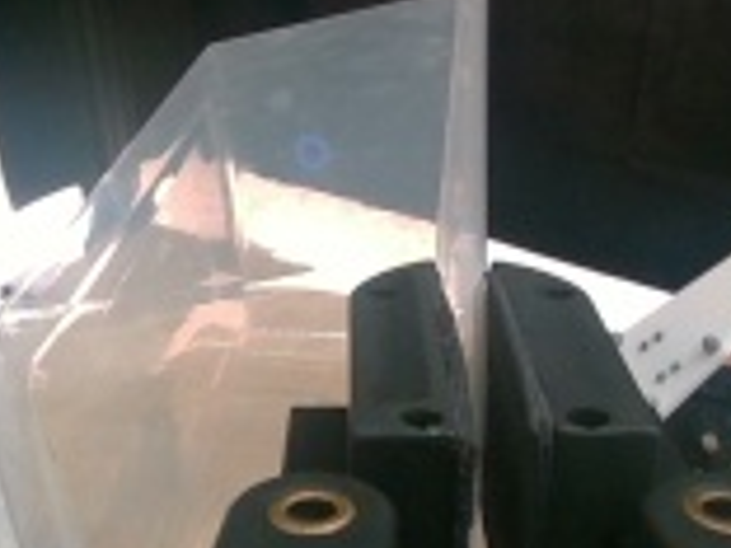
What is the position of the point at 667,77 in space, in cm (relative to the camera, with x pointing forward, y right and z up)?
(131.5, 38.8, 25.1)

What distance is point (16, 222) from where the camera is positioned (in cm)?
167.8

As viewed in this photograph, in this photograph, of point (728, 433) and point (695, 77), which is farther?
point (695, 77)

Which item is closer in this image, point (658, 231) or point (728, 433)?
point (728, 433)

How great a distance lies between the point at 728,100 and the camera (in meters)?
1.295

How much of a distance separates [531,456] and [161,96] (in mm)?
1632

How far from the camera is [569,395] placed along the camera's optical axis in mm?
82

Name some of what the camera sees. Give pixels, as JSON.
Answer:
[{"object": "clear wall", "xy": [461, 110]}]

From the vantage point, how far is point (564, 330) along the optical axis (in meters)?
0.095

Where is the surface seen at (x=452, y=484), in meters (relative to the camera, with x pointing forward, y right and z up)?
(0.079, 0.007, -0.017)

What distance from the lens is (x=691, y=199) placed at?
137.6cm

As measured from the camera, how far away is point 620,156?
139.3 centimetres

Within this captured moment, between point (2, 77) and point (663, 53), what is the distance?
0.957 m

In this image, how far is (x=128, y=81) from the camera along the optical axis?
1.615m

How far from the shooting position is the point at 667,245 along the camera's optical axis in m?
1.425

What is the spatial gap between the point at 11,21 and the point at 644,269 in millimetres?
986

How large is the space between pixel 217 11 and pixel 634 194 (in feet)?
2.299
